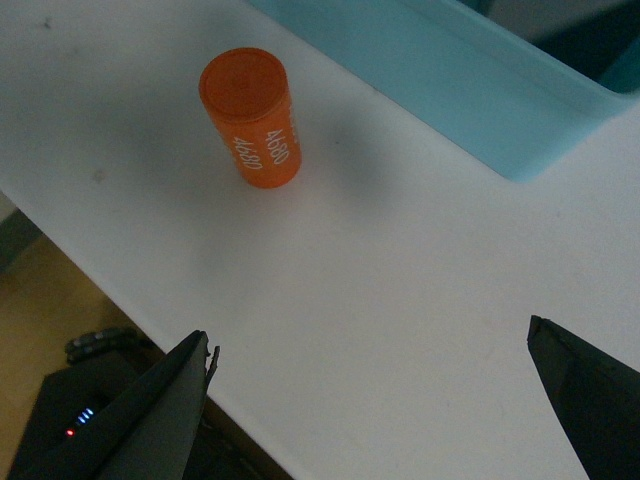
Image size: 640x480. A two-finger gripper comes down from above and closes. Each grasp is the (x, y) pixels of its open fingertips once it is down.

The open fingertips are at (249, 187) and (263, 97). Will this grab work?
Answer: No

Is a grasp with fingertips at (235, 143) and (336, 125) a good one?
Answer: No

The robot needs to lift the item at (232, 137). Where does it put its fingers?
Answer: [[198, 136], [310, 101]]

